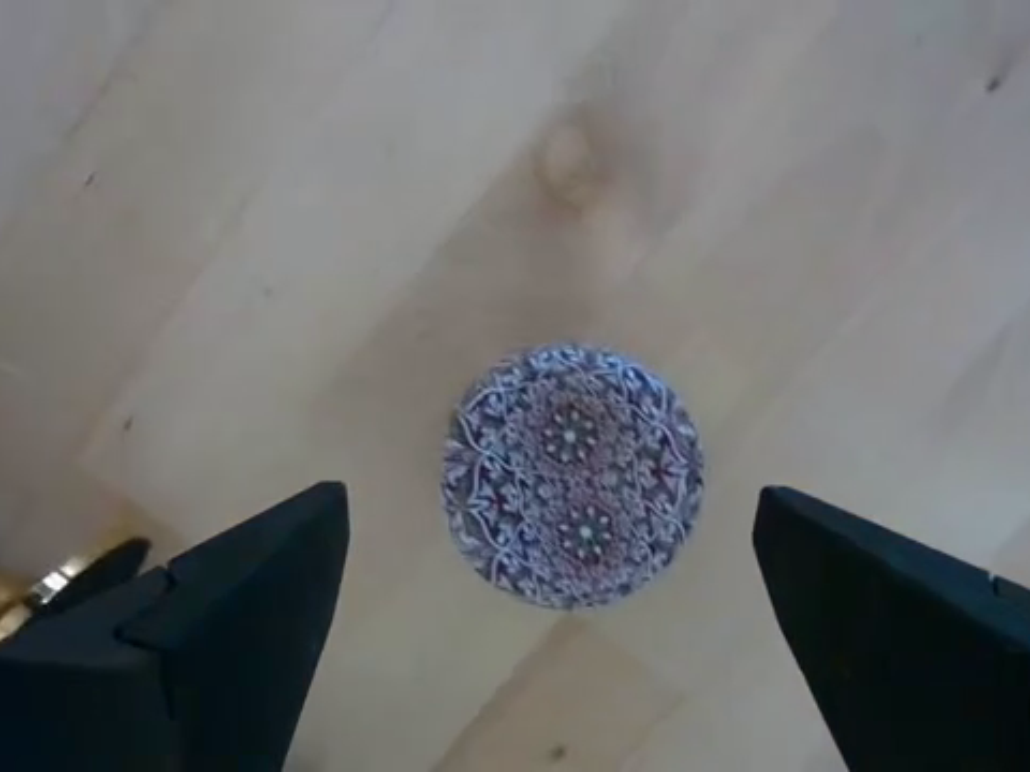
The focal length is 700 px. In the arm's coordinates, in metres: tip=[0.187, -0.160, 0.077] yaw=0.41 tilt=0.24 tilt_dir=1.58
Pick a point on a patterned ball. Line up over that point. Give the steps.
Patterned ball: at (574, 472)
Where the gripper would land: (508, 448)
Gap right in the picture ≈ 0.015 m
Gap up in the picture ≈ -0.005 m
Picture right, in the arm's axes = (cos(yaw), sin(yaw)) = (cos(0.41), sin(0.41)) = (0.917, 0.399)
Picture up, in the arm's axes = (-sin(yaw), cos(yaw)) = (-0.399, 0.917)
Move = gap right * picture right + gap up * picture up = 0.015 * (0.917, 0.399) + (-0.005) * (-0.399, 0.917) = (0.016, 0.001) m
New position = tip + move = (0.187, -0.160) + (0.016, 0.001) = (0.203, -0.159) m
Distance to move = sqrt(0.016^2 + 0.001^2) = 0.016 m
Lined up before moving (within 0.02 m)? 0.016 < 0.02, so yes
